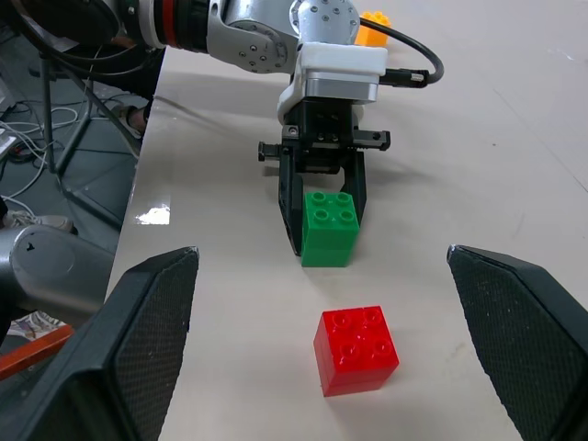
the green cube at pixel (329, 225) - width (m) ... 0.03
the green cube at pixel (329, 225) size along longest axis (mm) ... 47
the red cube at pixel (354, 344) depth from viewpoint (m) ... 0.17
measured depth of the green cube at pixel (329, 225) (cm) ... 22
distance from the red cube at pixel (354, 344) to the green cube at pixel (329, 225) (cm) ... 7
